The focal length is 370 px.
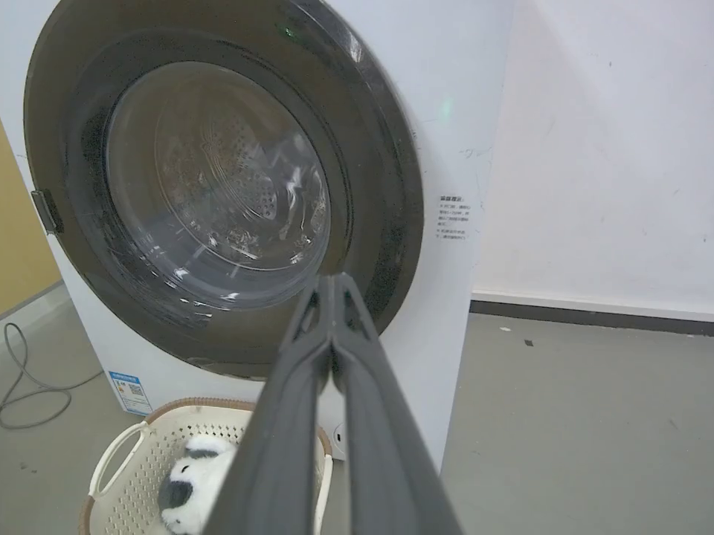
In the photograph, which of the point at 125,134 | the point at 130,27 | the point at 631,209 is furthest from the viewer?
the point at 631,209

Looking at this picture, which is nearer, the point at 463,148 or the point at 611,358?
the point at 463,148

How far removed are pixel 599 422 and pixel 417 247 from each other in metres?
0.64

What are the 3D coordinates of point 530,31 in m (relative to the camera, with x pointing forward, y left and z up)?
(0.712, -0.333, 0.454)

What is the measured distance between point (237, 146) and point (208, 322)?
0.24m

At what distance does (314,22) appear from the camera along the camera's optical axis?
0.29 meters

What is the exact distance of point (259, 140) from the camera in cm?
41.4

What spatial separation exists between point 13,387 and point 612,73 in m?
1.48

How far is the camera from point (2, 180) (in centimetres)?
85.9

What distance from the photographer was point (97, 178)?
17.21 inches

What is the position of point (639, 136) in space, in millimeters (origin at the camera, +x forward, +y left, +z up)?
(762, -568, 265)

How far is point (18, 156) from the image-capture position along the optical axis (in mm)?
441

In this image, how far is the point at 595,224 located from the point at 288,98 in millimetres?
797

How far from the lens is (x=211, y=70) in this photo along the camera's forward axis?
0.35 metres

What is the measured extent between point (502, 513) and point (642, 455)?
296 mm

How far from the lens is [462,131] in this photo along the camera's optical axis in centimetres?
34.1

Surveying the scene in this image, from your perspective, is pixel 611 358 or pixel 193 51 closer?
pixel 193 51

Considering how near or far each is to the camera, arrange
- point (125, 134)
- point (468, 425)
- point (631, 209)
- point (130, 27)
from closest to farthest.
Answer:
point (130, 27)
point (125, 134)
point (468, 425)
point (631, 209)

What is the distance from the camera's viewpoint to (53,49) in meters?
0.34

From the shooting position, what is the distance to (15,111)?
1.357 feet

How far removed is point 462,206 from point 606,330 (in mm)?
822

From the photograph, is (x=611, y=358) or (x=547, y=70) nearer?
(x=547, y=70)

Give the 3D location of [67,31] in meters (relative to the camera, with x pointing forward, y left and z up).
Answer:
(0.327, 0.289, 0.238)
